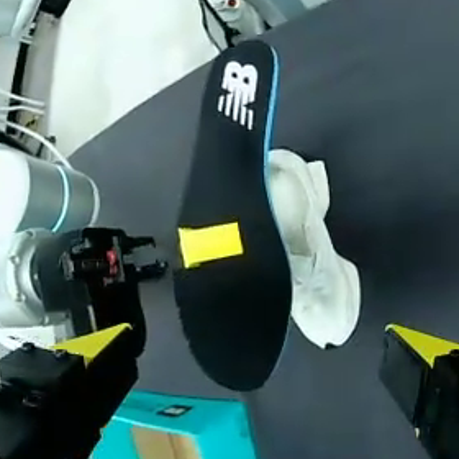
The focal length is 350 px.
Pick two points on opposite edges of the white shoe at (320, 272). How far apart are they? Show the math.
Physical size ≈ 26.6 cm
Edge pixels: (300, 158), (334, 345)
Size in the image = √((334 - 300)² + (345 - 158)²) = 190 px
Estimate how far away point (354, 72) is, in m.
0.519
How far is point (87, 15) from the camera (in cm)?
247.1
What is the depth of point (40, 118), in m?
2.618
